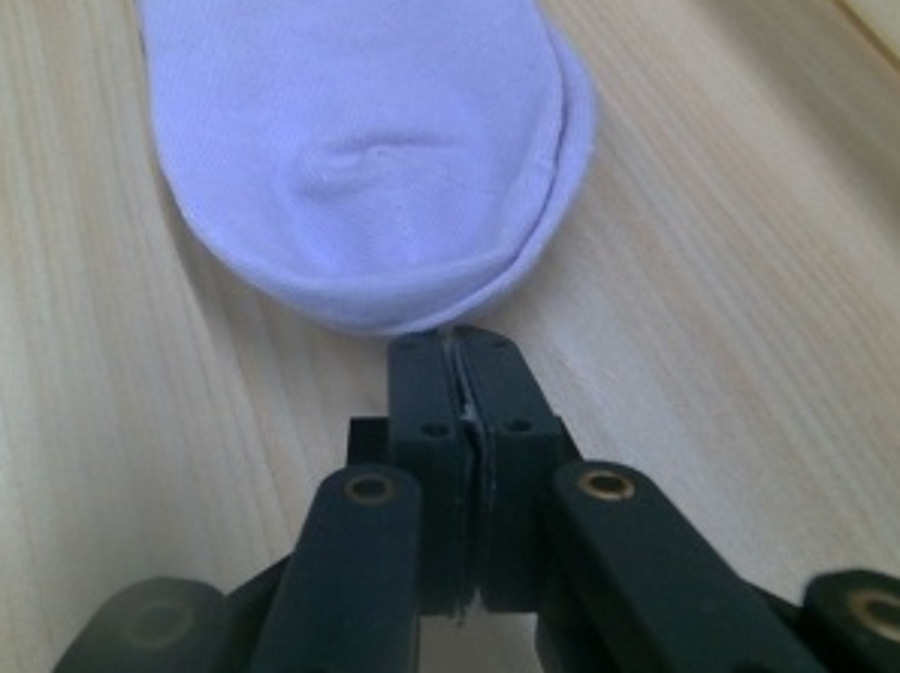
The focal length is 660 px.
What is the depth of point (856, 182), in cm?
12.9
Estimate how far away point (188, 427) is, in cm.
11.7
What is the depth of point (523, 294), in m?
0.124
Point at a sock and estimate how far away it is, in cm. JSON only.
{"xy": [372, 107], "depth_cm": 13.0}
